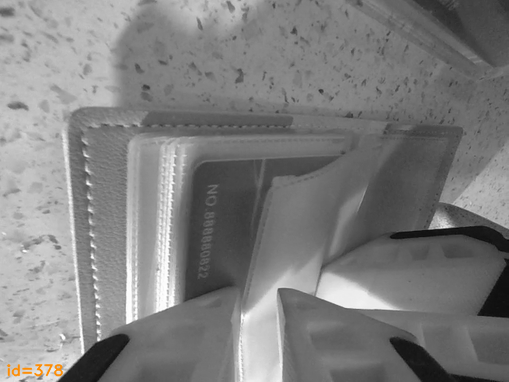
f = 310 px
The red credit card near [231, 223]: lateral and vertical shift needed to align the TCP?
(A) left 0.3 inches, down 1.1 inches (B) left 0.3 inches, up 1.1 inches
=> (B) left 0.3 inches, up 1.1 inches
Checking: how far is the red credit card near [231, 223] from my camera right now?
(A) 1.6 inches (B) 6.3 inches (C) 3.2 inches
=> (C) 3.2 inches
